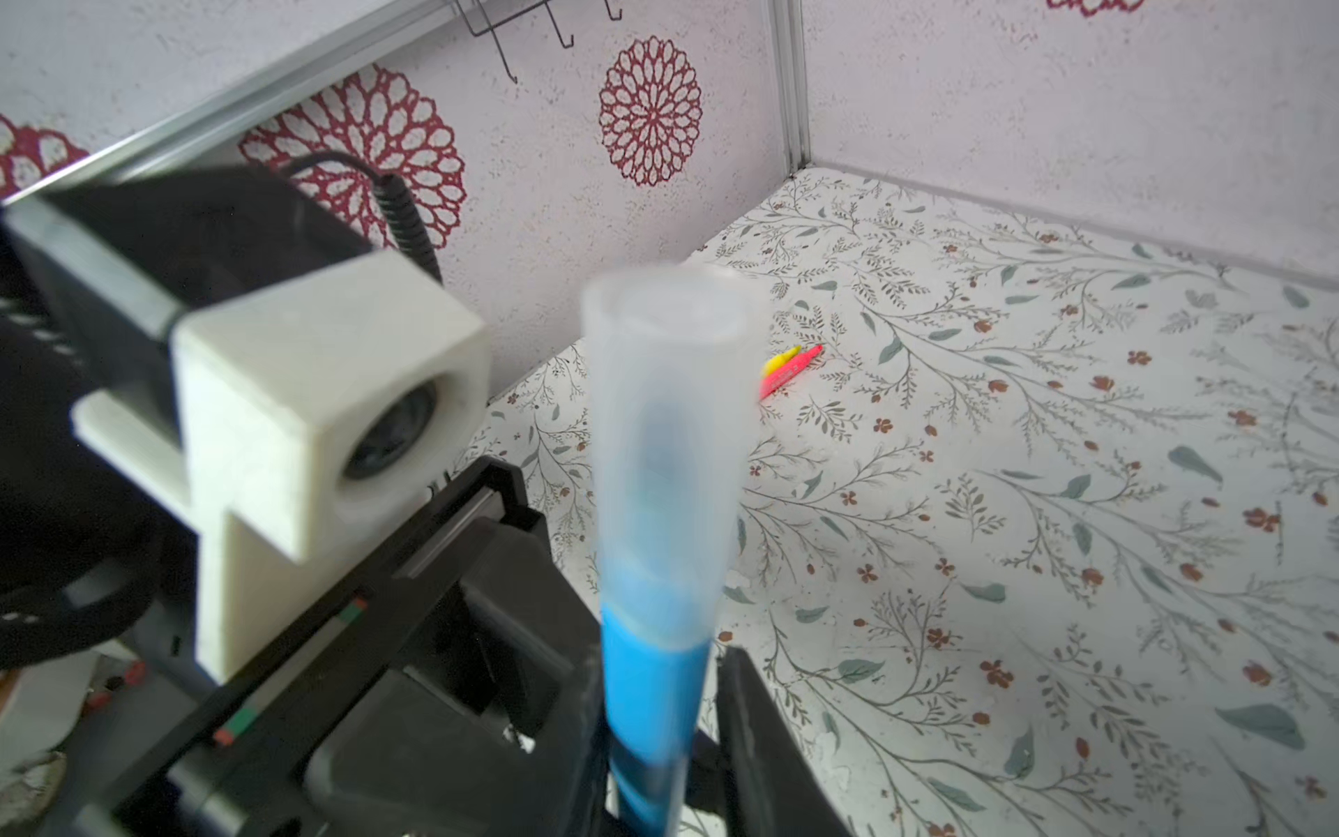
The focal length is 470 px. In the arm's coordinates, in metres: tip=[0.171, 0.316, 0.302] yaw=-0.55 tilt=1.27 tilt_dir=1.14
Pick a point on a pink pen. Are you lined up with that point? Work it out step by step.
Pink pen: at (778, 379)
Going straight down, the gripper lands at: (816, 822)
Offset right in the image ≈ 0.039 m, after correcting for the viewing angle (in raw pixels, the point is left of the landing spot)
Offset up in the image ≈ 0.337 m
Image right, in the arm's axes = (cos(yaw), sin(yaw)) = (cos(-0.55), sin(-0.55)) = (0.853, -0.523)
Image up, in the arm's axes = (-sin(yaw), cos(yaw)) = (0.523, 0.853)
Move = offset right * image right + offset up * image up = 0.039 * (0.853, -0.523) + 0.337 * (0.523, 0.853) = (0.210, 0.267) m
New position = tip + move = (0.171, 0.316) + (0.210, 0.267) = (0.381, 0.583) m
Length of the move = sqrt(0.210^2 + 0.267^2) = 0.340 m
Lined up (within 0.02 m)? 0.340 >= 0.02, so no
